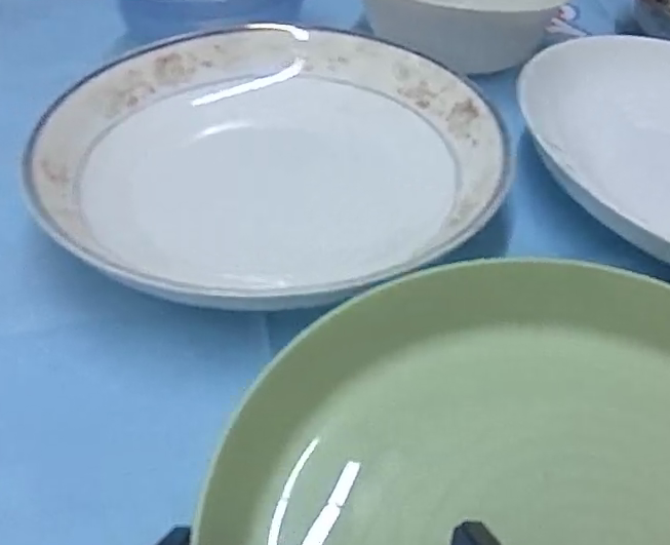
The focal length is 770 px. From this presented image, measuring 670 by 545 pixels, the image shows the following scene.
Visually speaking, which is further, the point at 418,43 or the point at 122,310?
the point at 418,43

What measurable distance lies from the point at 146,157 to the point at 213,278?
76 millimetres

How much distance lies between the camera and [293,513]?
0.523 ft

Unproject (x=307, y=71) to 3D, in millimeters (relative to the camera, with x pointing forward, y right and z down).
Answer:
(337, -13, -91)

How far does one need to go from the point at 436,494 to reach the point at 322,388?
3.6cm

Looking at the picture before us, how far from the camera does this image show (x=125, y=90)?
12.32 inches

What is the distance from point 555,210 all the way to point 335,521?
0.178 m

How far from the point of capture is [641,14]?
0.390 metres

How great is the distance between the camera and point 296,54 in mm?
338

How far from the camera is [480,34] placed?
33.7 centimetres

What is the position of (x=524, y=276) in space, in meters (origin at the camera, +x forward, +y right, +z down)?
(0.190, 0.048, 0.001)

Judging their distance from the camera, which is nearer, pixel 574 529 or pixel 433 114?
pixel 574 529

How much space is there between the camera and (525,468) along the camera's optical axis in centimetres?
17.0

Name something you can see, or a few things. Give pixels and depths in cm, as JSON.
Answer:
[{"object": "gold-rimmed white plate", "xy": [264, 164], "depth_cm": 30.7}, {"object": "green plate", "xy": [563, 484], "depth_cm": 16.8}]

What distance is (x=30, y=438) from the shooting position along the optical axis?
8.11 inches

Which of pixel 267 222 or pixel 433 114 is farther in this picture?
pixel 433 114

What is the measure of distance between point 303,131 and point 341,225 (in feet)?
0.202

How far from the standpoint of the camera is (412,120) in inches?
12.42
